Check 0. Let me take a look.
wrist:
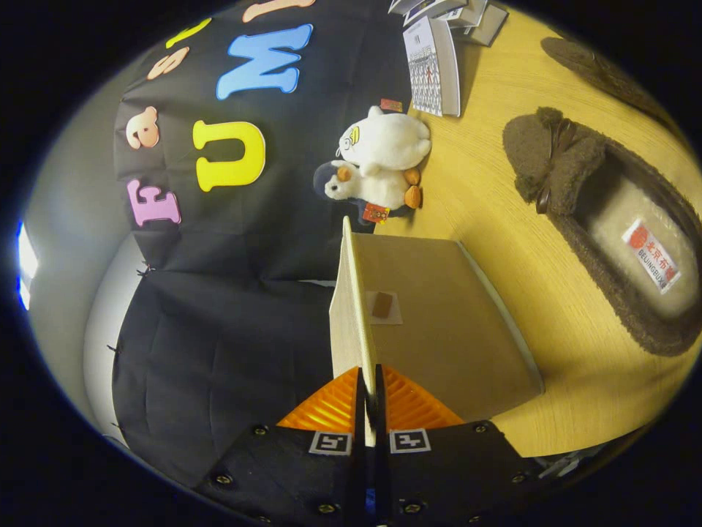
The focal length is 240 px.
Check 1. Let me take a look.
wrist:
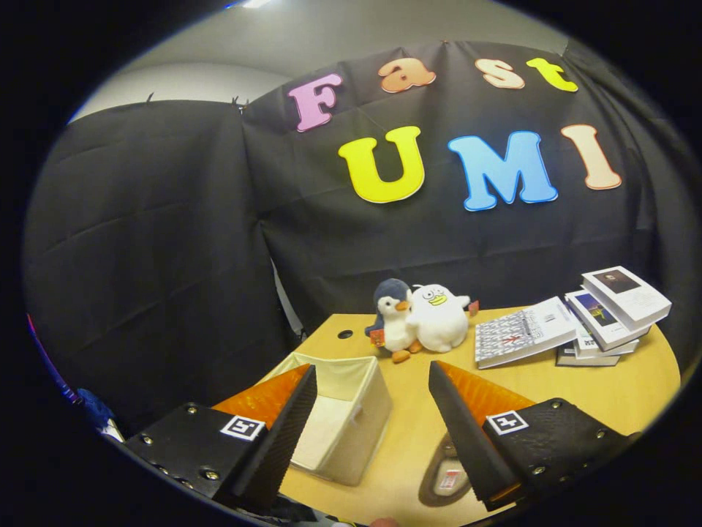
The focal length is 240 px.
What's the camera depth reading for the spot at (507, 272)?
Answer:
71.5 cm
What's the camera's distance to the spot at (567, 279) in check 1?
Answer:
60.4 cm
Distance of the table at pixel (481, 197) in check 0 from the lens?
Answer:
27.8 cm
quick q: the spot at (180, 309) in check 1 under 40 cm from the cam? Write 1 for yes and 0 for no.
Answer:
0
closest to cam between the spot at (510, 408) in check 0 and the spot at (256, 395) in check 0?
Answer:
the spot at (510, 408) in check 0
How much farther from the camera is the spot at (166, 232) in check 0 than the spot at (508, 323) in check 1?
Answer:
39.6 cm
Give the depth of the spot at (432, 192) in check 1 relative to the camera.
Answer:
76.0 cm
